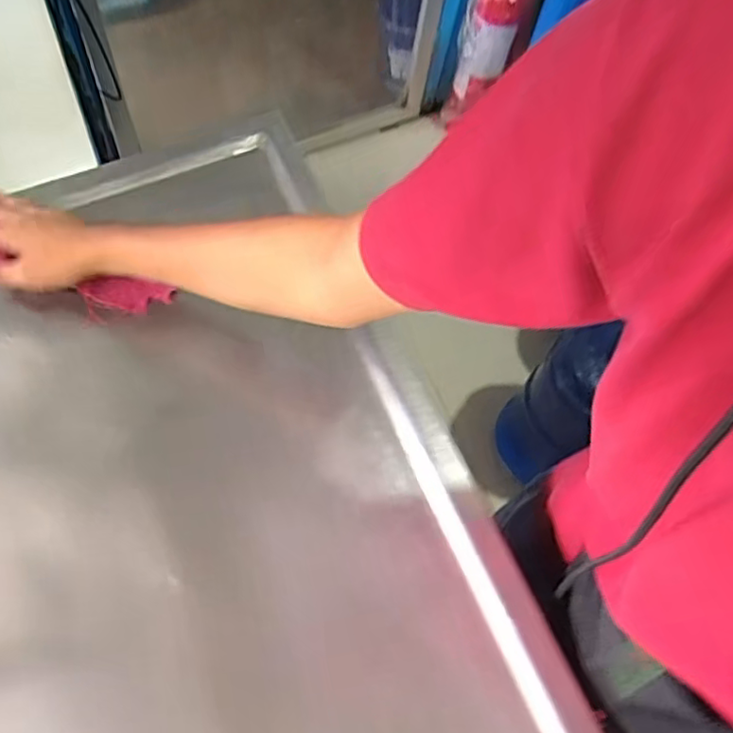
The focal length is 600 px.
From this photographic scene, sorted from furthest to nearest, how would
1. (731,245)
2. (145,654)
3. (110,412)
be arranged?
(110,412) → (145,654) → (731,245)

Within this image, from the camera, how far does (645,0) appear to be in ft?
0.74

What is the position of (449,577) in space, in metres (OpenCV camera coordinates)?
(0.063, 0.171, 0.478)

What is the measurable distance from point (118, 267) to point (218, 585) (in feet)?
0.94

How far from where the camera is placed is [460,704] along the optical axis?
0.43 metres

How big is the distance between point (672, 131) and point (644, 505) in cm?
19.6

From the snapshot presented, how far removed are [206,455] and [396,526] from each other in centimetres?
17.1

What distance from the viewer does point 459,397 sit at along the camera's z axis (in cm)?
148.7

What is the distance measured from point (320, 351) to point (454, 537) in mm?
208

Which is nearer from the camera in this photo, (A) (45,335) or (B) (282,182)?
(A) (45,335)

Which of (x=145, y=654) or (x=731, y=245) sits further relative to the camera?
(x=145, y=654)

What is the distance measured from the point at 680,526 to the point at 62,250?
1.605ft

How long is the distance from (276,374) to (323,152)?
4.468 feet

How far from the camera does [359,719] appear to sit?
412 millimetres

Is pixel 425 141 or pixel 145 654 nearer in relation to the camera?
pixel 145 654

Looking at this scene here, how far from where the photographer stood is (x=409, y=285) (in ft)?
1.18

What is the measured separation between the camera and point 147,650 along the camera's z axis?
1.378 feet

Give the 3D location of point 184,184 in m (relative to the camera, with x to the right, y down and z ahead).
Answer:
(-0.197, -0.186, 0.643)

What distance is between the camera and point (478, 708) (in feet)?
1.40

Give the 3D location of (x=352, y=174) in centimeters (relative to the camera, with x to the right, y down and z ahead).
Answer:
(-6.7, -52.9, 185.2)

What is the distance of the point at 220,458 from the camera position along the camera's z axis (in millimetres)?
499

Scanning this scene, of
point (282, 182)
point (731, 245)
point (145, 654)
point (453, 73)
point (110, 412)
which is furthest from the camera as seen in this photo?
point (453, 73)

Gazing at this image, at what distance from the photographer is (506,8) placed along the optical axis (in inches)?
63.19
